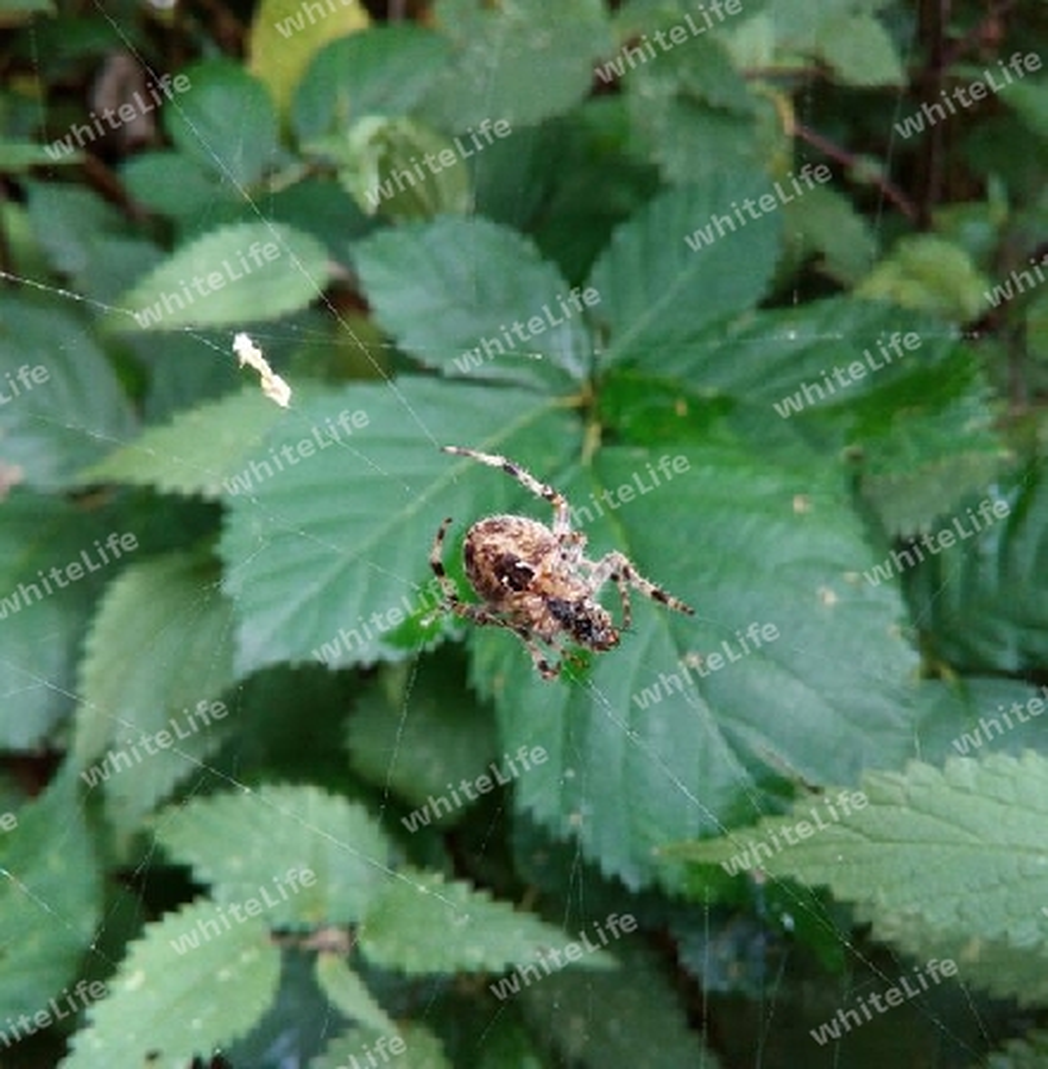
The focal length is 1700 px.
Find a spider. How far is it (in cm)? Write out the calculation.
Location: (540, 576)
Endpoints: (447, 519), (692, 614)
Size in pixels = √((692 − 447)² + (614 − 519)²) = 263 px
Real size ≈ 3.2 cm
Depth = focal length × real size ÷ size in pixels = 1700 × 3.2 ÷ 263 = 20.7 cm
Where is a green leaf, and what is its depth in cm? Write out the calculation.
Location: (697, 671)
Endpoints: (578, 837), (835, 481)
Size in pixels = √((835 − 578)² + (837 − 481)²) = 439 px
Real size ≈ 4.8 cm
Depth = focal length × real size ÷ size in pixels = 1700 × 4.8 ÷ 439 = 18.6 cm
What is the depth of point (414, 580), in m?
0.193
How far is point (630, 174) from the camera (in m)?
0.238
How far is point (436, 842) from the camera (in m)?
0.211
